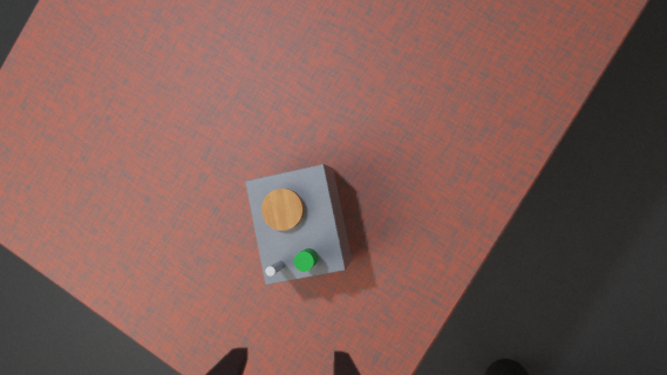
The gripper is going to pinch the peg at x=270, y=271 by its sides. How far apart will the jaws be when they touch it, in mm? 7
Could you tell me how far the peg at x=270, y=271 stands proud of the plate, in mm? 32
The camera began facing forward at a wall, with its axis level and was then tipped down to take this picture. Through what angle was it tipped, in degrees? 83
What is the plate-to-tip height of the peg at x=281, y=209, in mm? 8
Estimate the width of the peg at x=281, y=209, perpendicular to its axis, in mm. 33
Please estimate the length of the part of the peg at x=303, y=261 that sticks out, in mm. 22
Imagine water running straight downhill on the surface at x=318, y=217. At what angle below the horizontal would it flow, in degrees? 0
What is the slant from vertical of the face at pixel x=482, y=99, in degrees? 90
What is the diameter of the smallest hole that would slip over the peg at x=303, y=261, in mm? 15
